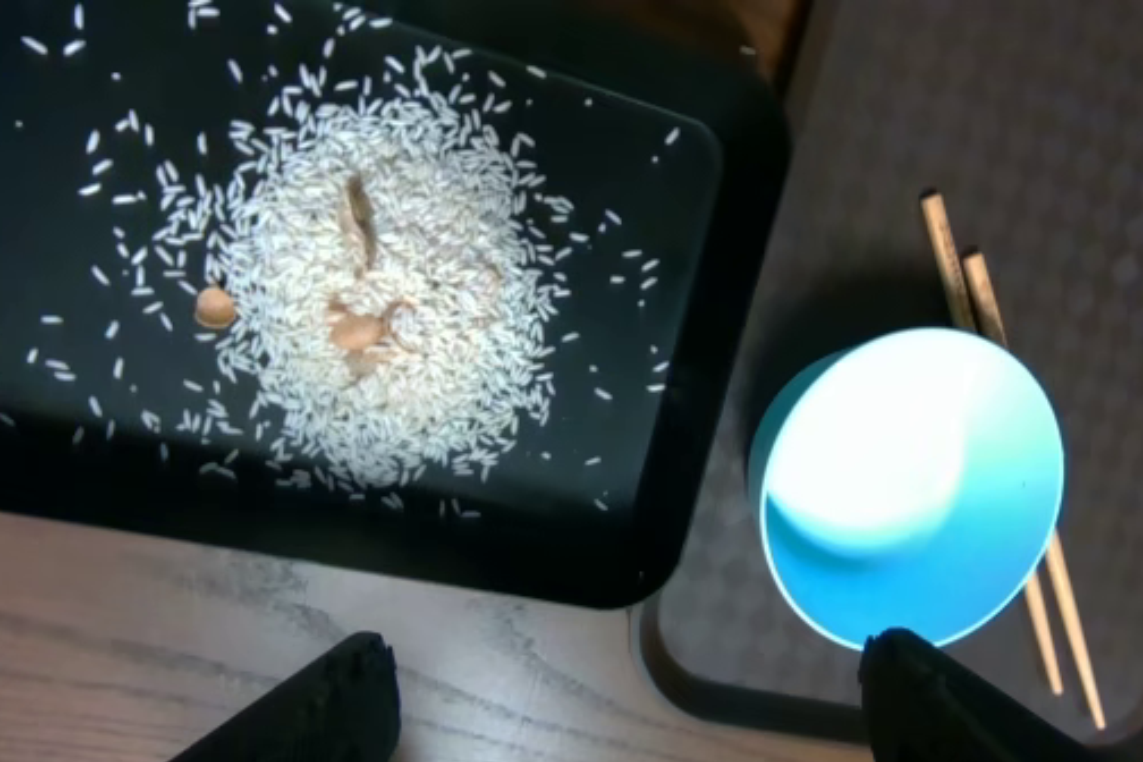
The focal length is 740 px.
the bowl_width: 11.6 centimeters
distance camera to the bowl: 30.5 centimeters
measured distance the bowl near (908, 438) to the brown serving tray near (1121, 132): 15.9 centimeters
